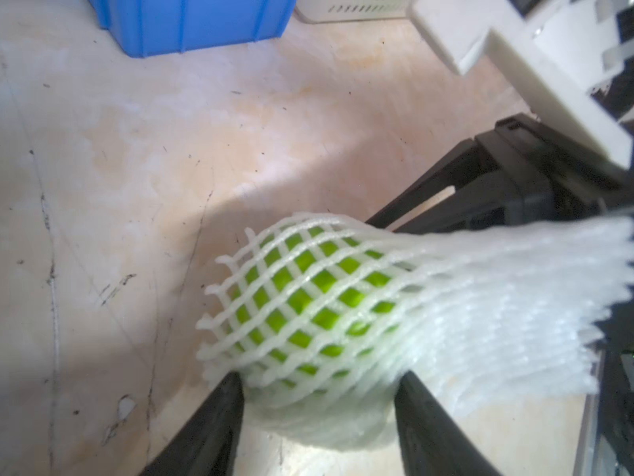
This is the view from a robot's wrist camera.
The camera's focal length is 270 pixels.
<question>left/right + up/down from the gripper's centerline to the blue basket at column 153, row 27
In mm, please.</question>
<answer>Just 86 mm left and 116 mm up.</answer>
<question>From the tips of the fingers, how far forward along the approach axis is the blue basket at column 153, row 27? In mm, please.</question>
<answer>Looks like 108 mm.</answer>
